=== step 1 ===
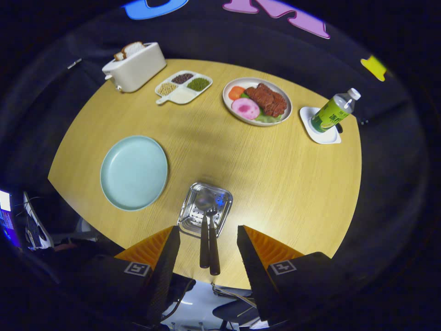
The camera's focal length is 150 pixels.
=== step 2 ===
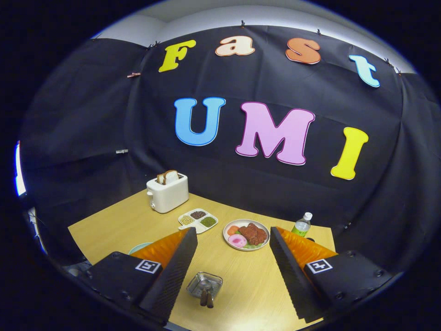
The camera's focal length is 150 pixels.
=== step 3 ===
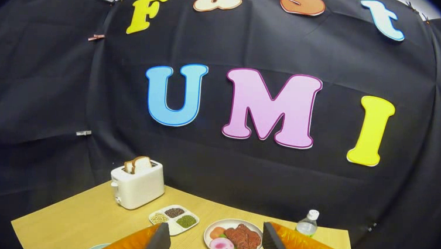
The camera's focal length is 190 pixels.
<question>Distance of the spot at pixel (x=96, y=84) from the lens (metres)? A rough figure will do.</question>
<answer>0.97</answer>
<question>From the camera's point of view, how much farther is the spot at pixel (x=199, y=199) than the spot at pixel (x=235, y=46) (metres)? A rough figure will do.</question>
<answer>0.12</answer>
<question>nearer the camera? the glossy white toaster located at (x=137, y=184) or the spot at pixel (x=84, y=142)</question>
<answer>glossy white toaster located at (x=137, y=184)</answer>
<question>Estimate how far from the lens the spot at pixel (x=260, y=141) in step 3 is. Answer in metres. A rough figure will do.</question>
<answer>0.71</answer>
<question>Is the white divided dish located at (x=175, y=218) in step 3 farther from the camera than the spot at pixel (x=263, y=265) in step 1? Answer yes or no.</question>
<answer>Yes</answer>
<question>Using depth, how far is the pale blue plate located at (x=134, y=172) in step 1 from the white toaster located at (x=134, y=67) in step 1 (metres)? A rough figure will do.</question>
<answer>0.40</answer>
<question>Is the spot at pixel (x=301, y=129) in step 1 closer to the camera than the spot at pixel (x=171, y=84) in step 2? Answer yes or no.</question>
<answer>Yes</answer>
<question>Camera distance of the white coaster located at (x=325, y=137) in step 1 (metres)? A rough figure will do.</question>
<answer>0.37</answer>
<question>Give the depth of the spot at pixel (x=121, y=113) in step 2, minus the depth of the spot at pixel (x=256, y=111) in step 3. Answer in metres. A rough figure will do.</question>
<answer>0.21</answer>
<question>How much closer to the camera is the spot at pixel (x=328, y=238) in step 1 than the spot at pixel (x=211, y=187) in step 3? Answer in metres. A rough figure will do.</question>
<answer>0.53</answer>
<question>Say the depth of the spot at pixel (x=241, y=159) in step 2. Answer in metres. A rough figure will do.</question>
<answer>0.75</answer>
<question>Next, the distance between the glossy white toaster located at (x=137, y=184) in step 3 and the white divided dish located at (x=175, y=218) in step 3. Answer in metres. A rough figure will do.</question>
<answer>0.21</answer>
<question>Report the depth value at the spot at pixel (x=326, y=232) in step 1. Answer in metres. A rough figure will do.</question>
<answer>0.29</answer>
